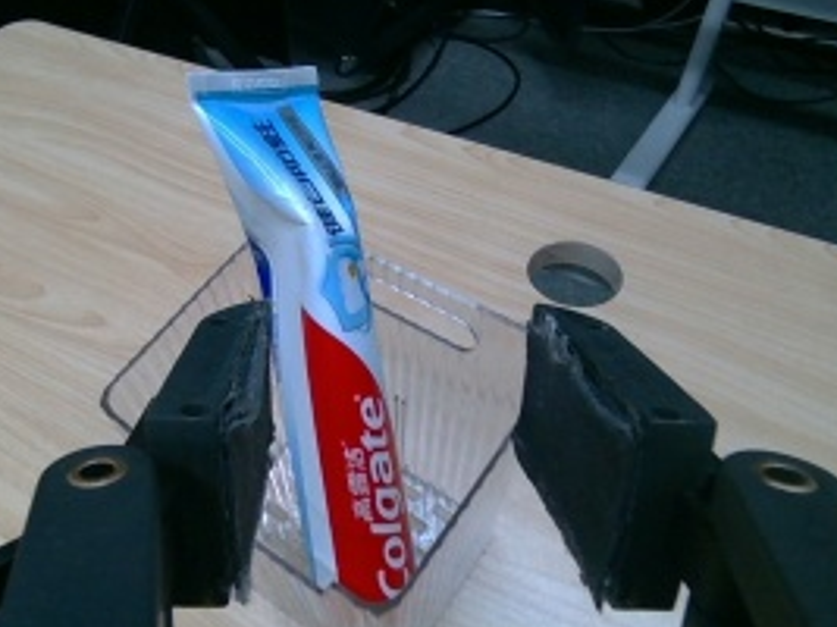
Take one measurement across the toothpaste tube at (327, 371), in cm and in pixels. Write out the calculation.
Real size ≈ 15.5 cm
Opposite edges: (251, 69), (385, 601)
Apparent size = √((385 - 251)² + (601 - 69)²) = 549 px
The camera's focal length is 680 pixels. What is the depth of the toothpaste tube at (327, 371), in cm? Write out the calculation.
Distance = focal length × real size / apparent size = 680 × 15.5 / 549 = 19.2 cm
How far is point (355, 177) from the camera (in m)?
0.433
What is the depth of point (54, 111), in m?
0.510
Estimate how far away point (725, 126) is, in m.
1.442
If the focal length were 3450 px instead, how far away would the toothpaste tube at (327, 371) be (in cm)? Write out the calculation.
Distance = focal length × real size / apparent size = 3450 × 15.5 / 549 = 97.4 cm
